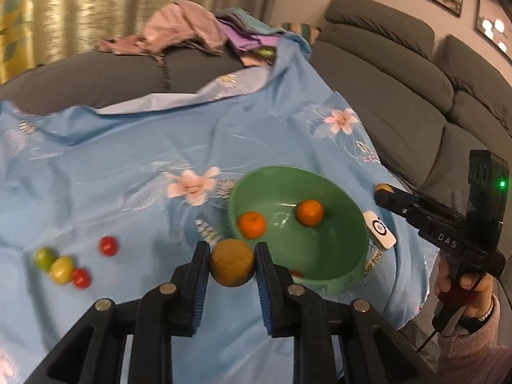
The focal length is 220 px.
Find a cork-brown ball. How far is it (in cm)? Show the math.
Position in the image: (231, 270)
Edge pixels: (232, 238), (232, 287)
Size in pixels = 287 - 238 = 49 px
Physical size ≈ 2.6 cm
Distance = focal length × physical size / size in pixels = 220 × 2.6 / 49 = 11.7 cm
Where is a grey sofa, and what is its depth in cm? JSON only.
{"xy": [393, 79], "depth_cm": 63.3}
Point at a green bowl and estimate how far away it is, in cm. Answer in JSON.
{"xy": [335, 256], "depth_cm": 30.9}
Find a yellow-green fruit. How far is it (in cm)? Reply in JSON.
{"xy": [61, 270], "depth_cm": 20.6}
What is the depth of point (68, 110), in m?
0.36
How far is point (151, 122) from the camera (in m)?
0.52
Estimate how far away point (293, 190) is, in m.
0.37
